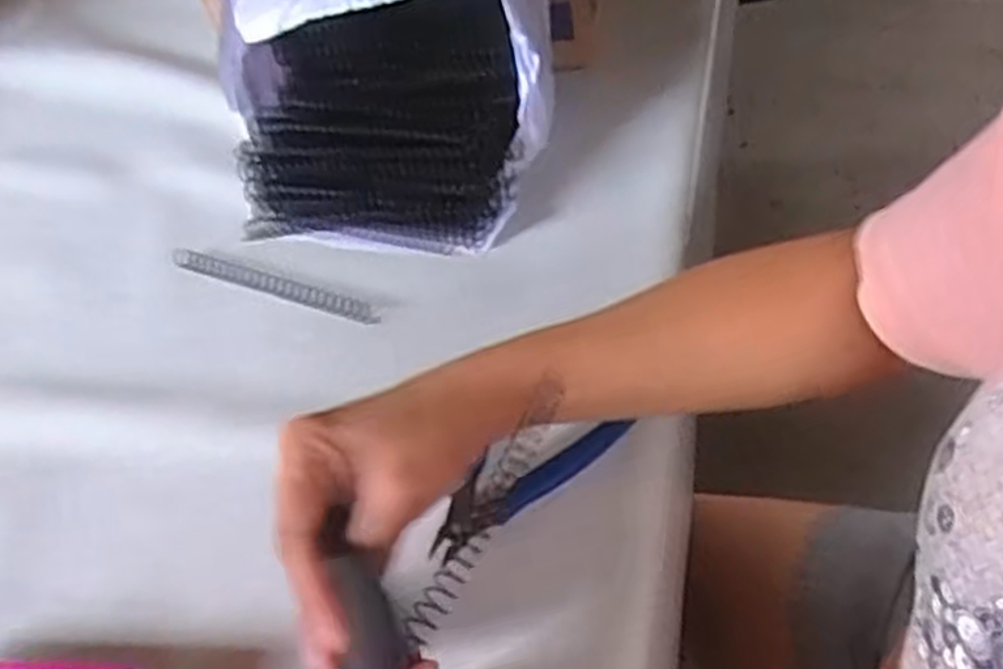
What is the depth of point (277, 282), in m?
0.568
